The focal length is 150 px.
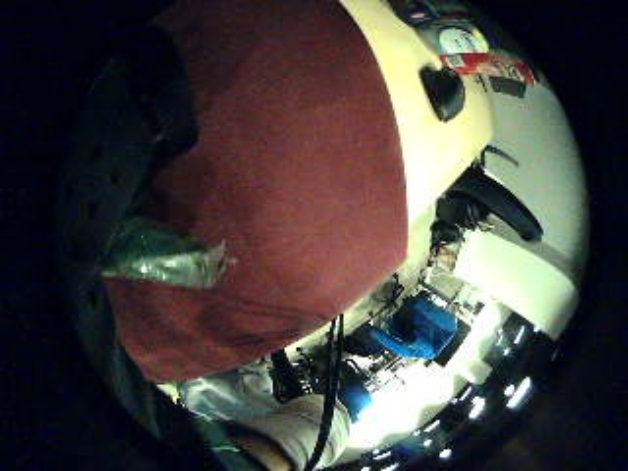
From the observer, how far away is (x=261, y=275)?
0.242 ft
